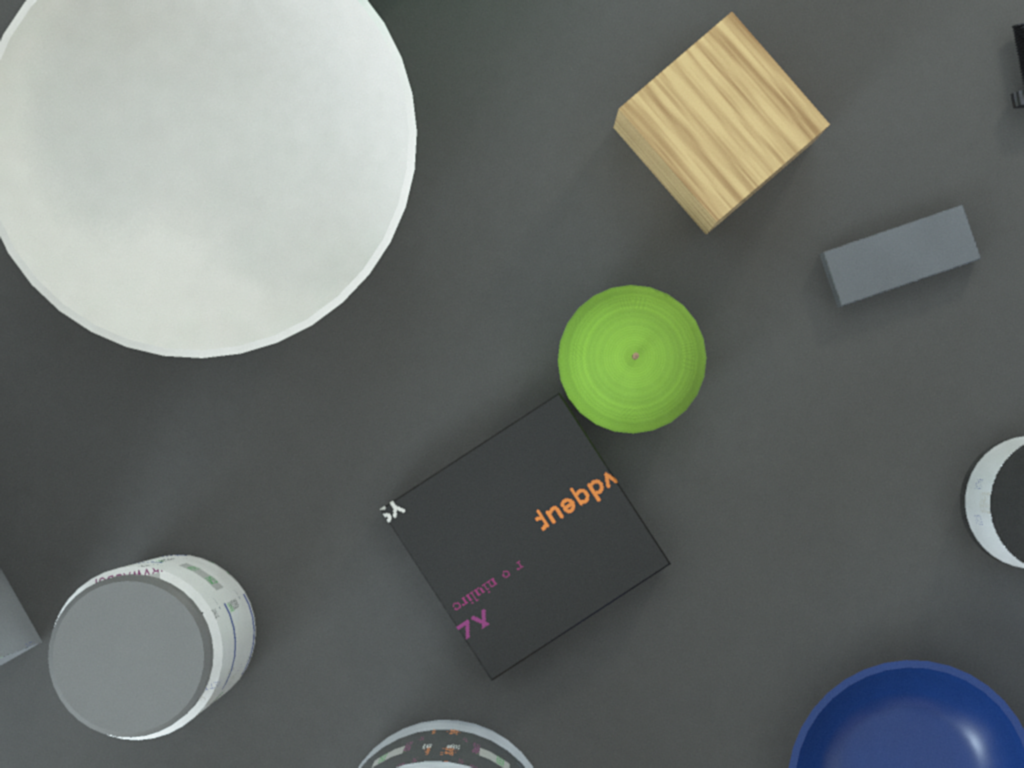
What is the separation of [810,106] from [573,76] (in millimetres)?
113

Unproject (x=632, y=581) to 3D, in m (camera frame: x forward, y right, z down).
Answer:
(1.095, 0.050, 0.081)

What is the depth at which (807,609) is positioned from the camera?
1.122m

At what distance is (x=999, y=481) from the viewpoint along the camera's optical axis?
1.039 m

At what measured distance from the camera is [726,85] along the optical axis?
1.068m

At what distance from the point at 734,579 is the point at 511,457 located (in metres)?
0.111

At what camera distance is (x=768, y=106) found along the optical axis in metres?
1.068

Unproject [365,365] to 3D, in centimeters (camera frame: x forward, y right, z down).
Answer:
(112.6, -6.2, -0.8)

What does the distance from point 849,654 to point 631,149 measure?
23.2 cm

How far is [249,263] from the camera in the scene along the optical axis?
1.120 metres

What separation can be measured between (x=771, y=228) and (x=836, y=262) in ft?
0.109

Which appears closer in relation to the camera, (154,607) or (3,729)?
(154,607)

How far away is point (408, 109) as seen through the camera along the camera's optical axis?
3.483 ft

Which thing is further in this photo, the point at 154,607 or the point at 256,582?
the point at 256,582

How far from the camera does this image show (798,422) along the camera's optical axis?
1124mm

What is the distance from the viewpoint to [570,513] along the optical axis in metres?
1.096

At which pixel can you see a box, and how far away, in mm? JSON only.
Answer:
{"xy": [525, 536], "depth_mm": 1096}
